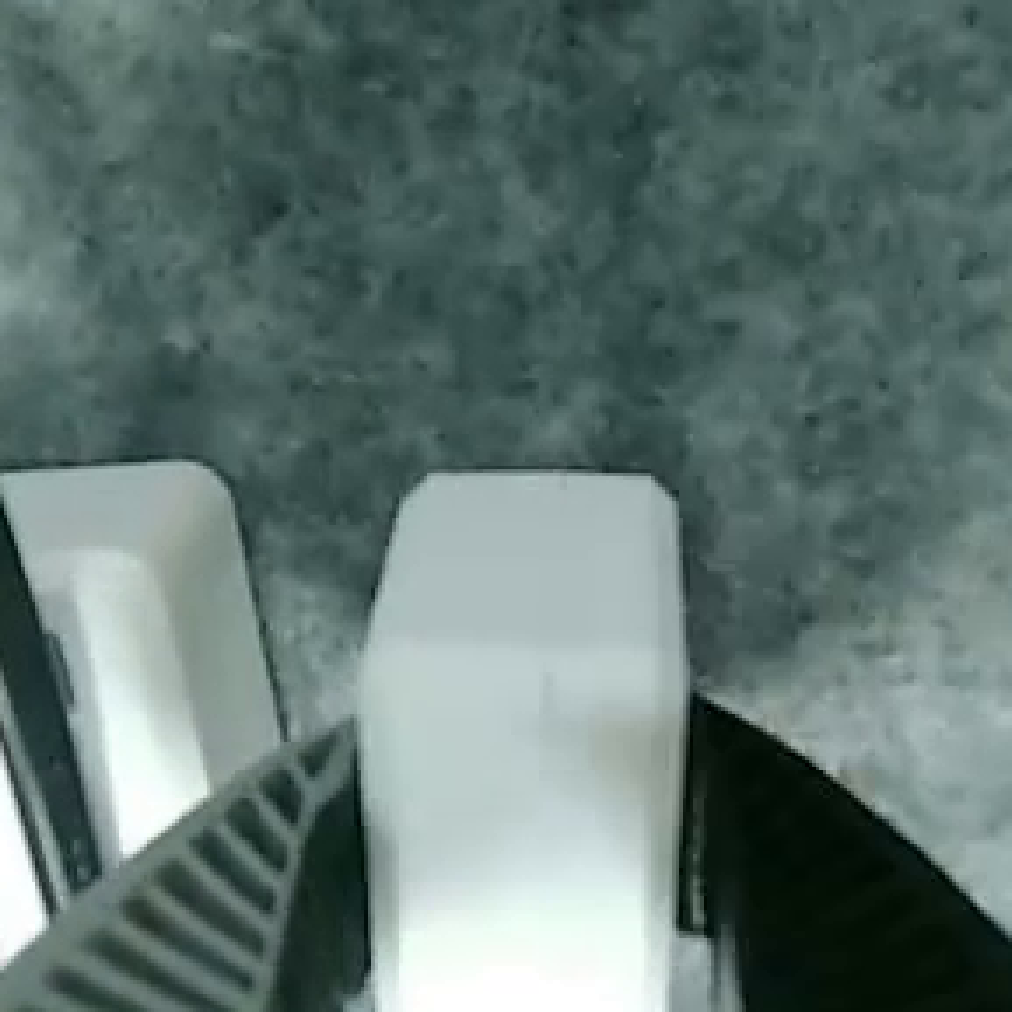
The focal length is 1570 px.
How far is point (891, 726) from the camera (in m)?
0.135
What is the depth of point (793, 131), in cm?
11.9
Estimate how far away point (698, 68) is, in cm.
11.8
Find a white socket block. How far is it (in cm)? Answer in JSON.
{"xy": [460, 761], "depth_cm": 10.7}
